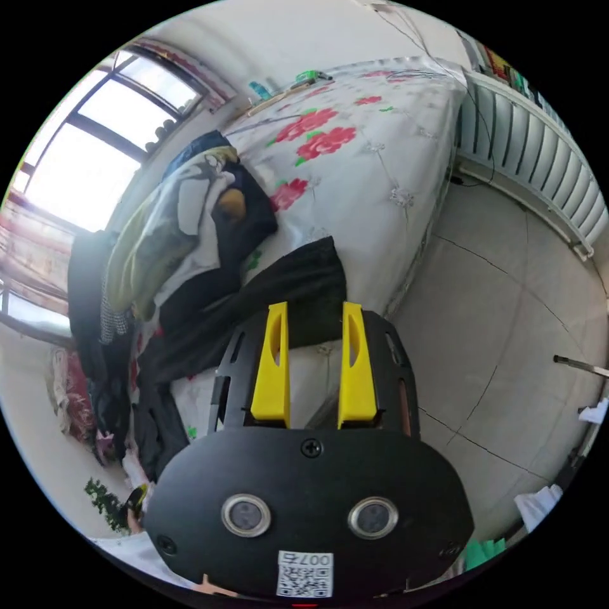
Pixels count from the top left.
(1) The spot at 288,273 to the spot at 325,332, how far, in cm? Digits only.
Solution: 8.5
(2) Taking depth into account, what's the distance between the spot at 269,372 and the spot at 193,319, in cm? Digits only.
Solution: 28.1
(3) How far away from the viewer does the spot at 321,289 sit, in cm? Digits only.
Solution: 20.6
(4) i need the depth for the spot at 269,372
(Unit: cm) Digits only.
Solution: 7.4
(5) Estimate the camera's range to the spot at 339,279. (Unit: cm) Digits only.
Solution: 20.5
(6) Which one's further back, the spot at 325,332 or the spot at 363,155?
Solution: spot at 363,155
(7) Is the spot at 193,319 farther from the camera than the spot at 288,273, or is it the other way around?
Solution: spot at 193,319
